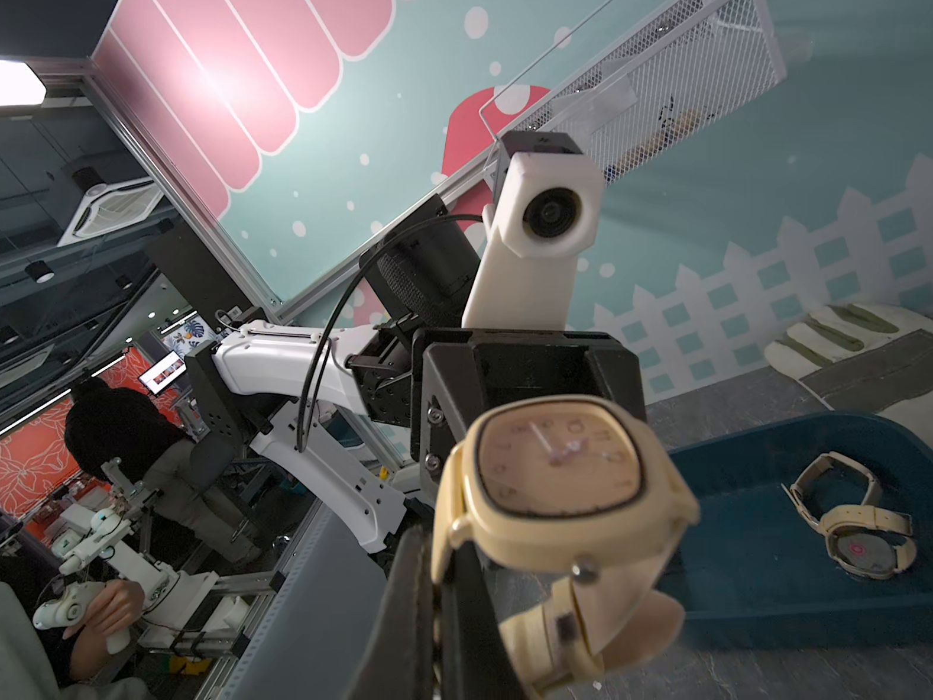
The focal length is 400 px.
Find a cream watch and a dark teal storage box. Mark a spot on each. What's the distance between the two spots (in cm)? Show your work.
Cream watch: at (577, 501), depth ≈ 6.8 cm
Dark teal storage box: at (762, 590), depth ≈ 35.1 cm
Difference in the image plane ≈ 32.5 cm
Depth difference = 35.1 − 6.8 = 28.3 cm
Straight-line distance = √(difference in the image plane² + depth difference²) = √(32.5² + 28.3²) = 43.1 cm
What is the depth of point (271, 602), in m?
0.803
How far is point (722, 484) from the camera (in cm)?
43.1
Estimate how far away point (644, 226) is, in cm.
54.5
